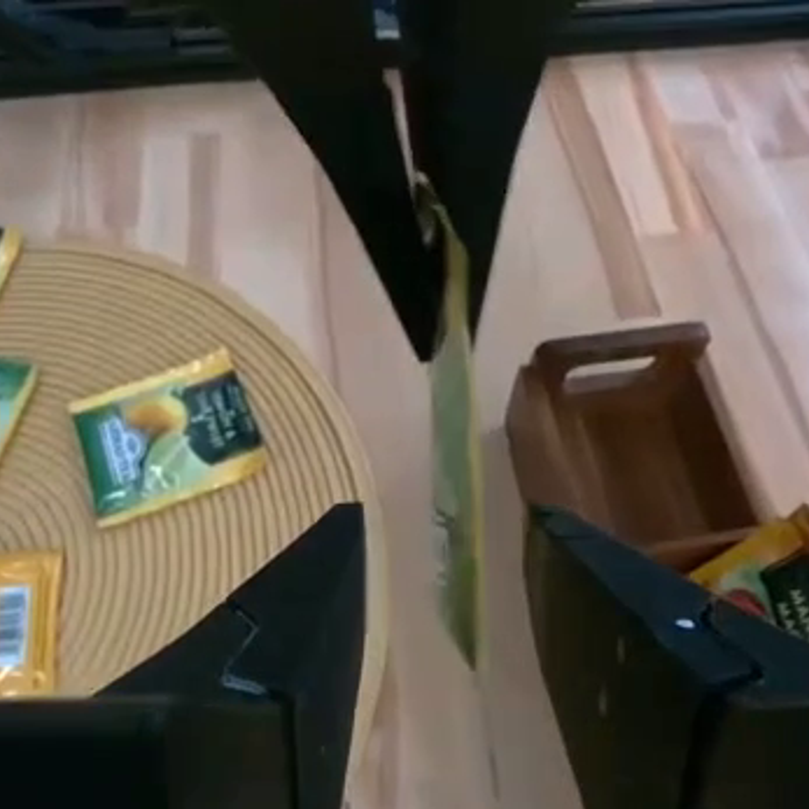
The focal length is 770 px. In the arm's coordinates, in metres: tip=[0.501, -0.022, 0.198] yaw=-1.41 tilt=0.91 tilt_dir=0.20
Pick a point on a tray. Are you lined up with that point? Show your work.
Tray: at (637, 444)
Where the gripper would land if lowered vertically: (444, 759)
Error right in the image ~ 0.090 m
Error up in the image ~ 0.127 m
Image right, in the arm's axes = (cos(yaw), sin(yaw)) = (cos(-1.41), sin(-1.41)) = (0.160, -0.987)
Image up, in the arm's axes = (-sin(yaw), cos(yaw)) = (0.987, 0.160)
Move = error right * image right + error up * image up = 0.090 * (0.160, -0.987) + 0.127 * (0.987, 0.160) = (0.140, -0.069) m
New position = tip + move = (0.501, -0.022) + (0.140, -0.069) = (0.641, -0.091) m
Distance to move = sqrt(0.140**2 + (-0.069)**2) = 0.156 m
Lined up (within 0.02 m)? 0.156 >= 0.02, so no
